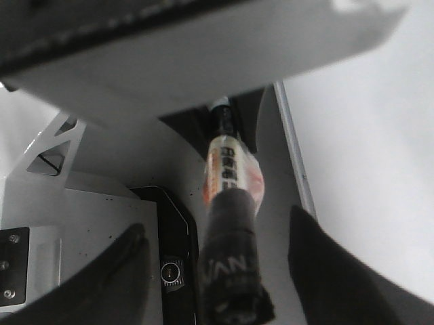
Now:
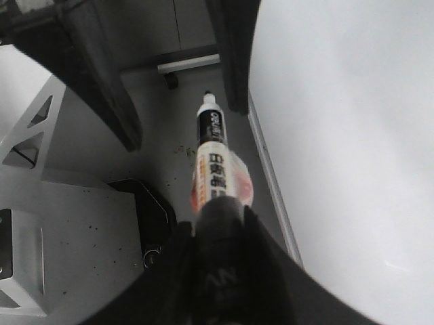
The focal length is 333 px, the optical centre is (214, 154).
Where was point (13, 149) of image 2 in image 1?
[39, 156]
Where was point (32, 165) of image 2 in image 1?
[57, 172]
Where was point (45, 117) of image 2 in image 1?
[74, 125]
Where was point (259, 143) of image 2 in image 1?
[298, 170]
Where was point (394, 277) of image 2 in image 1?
out of view
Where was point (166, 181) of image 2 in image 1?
[189, 191]
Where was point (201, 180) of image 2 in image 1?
moved
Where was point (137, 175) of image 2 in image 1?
[160, 181]
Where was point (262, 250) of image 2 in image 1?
on the gripper
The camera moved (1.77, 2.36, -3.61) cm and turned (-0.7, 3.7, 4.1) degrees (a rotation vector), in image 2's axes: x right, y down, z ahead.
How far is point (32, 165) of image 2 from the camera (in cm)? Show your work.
Same point in image 1: (57, 172)
Lens distortion: small
Without the rotation = (57, 172) rotated by (0.7, -3.7, -4.1) degrees = (32, 181)
Parallax in y = 181 - 165 = 16 px
Pixels from centre = 181 - 154 = 27 px
Depth = (focal length * move down - pixels from centre * move ahead) / parallax = (333 * 2.36 - 27 * (-3.61)) / 16 = (785.88 - (-97.47)) / 16 = 883.35 / 16 = 55.2 cm
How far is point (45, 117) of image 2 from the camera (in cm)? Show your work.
Same point in image 1: (74, 125)
Lens distortion: small
Without the rotation = (74, 125) rotated by (0.7, -3.7, -4.1) degrees = (46, 131)
Parallax in y = 131 - 117 = 14 px
Pixels from centre = 131 - 154 = -23 px
Depth = (focal length * move down - pixels from centre * move ahead) / parallax = (333 * 2.36 - (-23) * (-3.61)) / 14 = (785.88 - 83.03) / 14 = 702.85 / 14 = 50.2 cm
